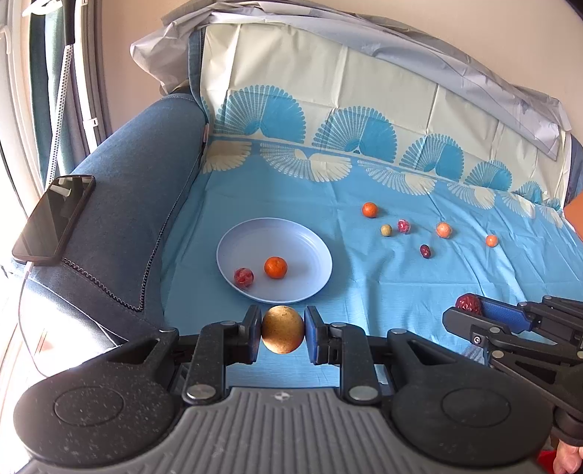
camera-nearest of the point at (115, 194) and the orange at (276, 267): the point at (115, 194)
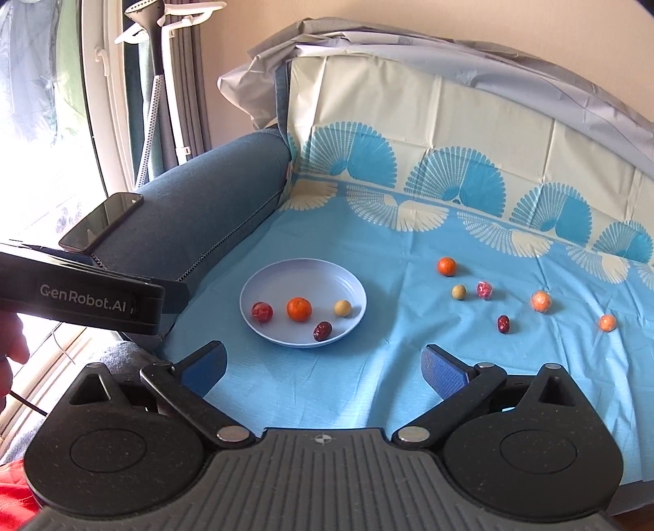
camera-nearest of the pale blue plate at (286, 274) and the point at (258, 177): the pale blue plate at (286, 274)
